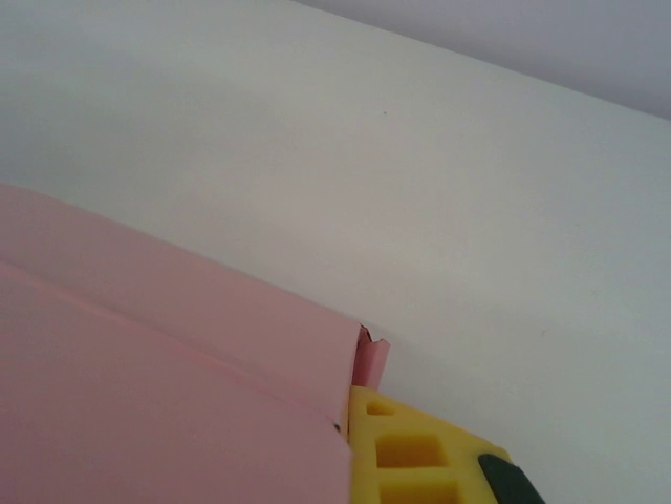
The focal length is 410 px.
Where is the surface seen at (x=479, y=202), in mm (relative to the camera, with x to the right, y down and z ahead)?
(94, -33, 271)

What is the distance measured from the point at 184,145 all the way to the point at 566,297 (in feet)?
0.804

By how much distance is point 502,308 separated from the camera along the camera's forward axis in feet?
0.704

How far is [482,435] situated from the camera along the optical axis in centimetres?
16.8

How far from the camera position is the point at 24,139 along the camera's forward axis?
0.777 ft

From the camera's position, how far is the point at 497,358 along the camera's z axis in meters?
0.193

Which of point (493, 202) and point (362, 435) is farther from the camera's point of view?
point (493, 202)

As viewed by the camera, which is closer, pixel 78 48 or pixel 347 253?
pixel 347 253

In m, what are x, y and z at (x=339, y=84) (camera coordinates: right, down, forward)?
(0.001, -0.141, 0.345)

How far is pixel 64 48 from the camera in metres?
0.309

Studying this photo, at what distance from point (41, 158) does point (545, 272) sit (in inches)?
11.66

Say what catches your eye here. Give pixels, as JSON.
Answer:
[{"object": "paper box", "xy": [157, 387]}]

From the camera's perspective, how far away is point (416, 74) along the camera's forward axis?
0.386 meters

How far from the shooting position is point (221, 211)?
225 millimetres

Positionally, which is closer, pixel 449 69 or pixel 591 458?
pixel 591 458

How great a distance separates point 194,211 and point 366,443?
183 millimetres

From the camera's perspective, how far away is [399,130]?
31.3cm

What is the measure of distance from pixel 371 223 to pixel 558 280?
4.44 inches
